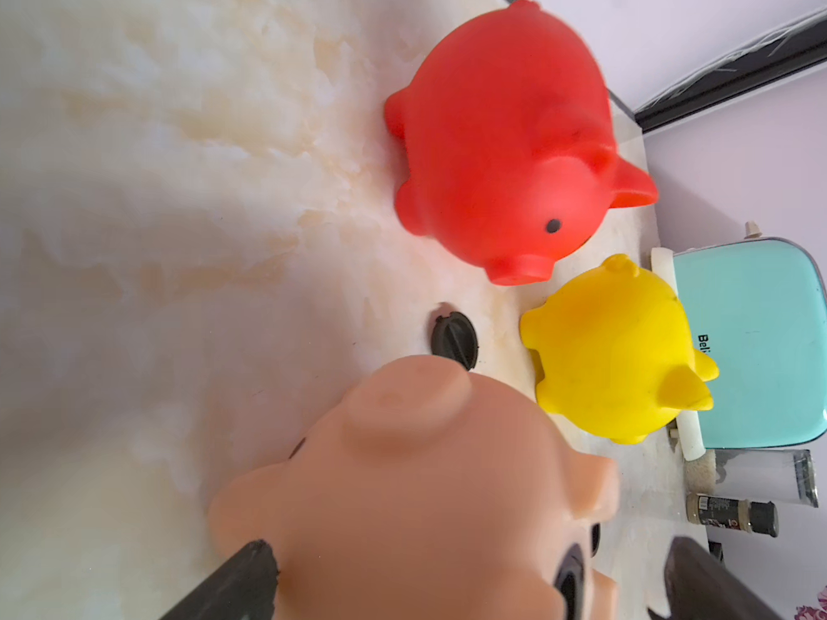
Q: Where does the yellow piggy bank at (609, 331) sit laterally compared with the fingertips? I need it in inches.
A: right: 3.6 in
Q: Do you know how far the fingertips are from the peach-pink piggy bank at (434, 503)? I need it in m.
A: 0.015 m
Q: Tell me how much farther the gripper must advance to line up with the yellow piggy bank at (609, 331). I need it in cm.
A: 17.4 cm
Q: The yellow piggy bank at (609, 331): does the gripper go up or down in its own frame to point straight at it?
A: down
